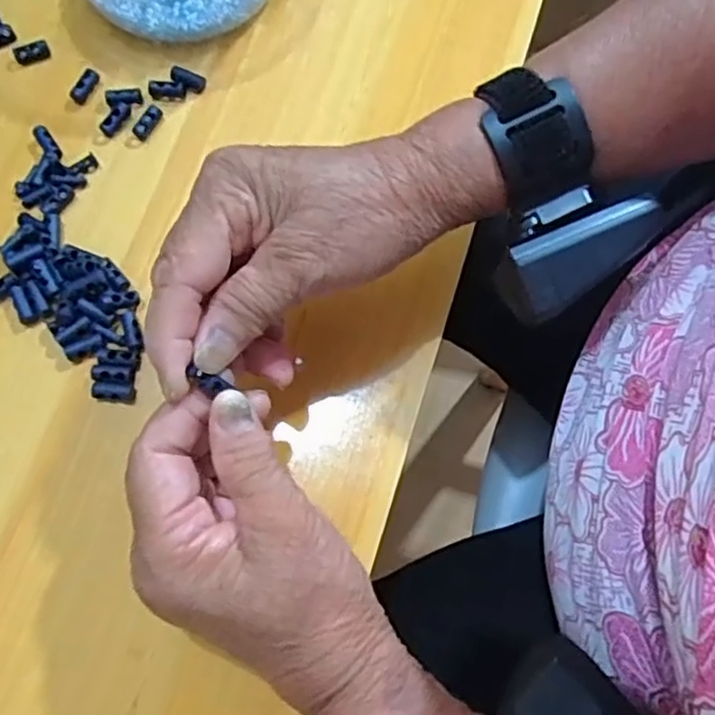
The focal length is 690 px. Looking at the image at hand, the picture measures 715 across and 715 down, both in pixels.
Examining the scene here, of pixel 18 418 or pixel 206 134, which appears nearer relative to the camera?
pixel 18 418

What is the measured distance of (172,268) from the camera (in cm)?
24.8

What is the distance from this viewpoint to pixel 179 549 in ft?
0.784

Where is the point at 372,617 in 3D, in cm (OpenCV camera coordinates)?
(0.6, 9.5, 25.1)

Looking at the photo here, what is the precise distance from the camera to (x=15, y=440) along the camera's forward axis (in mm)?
326

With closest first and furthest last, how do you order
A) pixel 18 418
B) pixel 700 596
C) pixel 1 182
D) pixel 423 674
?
pixel 700 596 < pixel 423 674 < pixel 18 418 < pixel 1 182

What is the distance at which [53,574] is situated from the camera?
12.08 inches

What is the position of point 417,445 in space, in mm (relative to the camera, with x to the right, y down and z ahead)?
(72, 106, 825)

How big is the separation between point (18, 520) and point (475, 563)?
9.00 inches

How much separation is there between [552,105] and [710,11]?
0.206ft

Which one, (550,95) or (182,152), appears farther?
(182,152)

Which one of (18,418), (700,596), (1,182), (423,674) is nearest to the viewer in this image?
(700,596)

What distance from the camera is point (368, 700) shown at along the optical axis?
0.237 metres

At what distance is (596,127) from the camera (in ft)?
0.865

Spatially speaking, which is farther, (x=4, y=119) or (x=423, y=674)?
(x=4, y=119)

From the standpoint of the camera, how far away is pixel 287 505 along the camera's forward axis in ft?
0.805

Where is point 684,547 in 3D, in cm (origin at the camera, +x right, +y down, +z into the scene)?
(10.4, 6.0, 21.5)

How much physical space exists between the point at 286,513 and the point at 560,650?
10.6cm

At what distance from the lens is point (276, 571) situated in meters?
0.235

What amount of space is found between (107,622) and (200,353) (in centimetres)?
13.4

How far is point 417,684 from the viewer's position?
248 mm

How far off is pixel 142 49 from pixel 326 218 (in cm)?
20.2

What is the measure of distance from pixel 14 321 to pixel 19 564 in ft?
0.379
